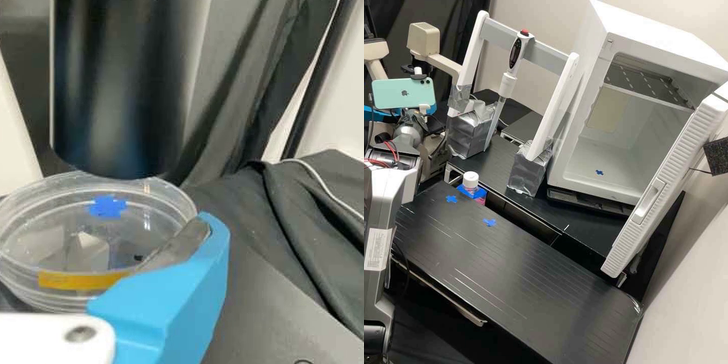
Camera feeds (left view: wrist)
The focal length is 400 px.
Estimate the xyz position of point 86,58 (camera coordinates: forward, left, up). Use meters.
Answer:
(0.107, 0.024, 0.032)

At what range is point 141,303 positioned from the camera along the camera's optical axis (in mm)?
77

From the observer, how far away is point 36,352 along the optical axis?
63mm

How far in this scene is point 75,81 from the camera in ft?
0.36

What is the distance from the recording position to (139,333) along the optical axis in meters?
0.07

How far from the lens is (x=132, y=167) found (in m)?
0.12

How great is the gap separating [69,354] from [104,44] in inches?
2.90

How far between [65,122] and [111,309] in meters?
0.06

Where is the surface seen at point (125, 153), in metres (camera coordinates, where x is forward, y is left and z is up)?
(0.115, 0.016, 0.008)

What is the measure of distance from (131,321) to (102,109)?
60 mm

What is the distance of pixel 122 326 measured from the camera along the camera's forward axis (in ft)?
0.24

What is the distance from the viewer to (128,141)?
11.4 centimetres

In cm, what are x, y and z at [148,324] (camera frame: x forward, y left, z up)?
(7.1, 0.6, -2.5)

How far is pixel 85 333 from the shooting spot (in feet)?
0.23

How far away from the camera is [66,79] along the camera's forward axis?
0.367 ft
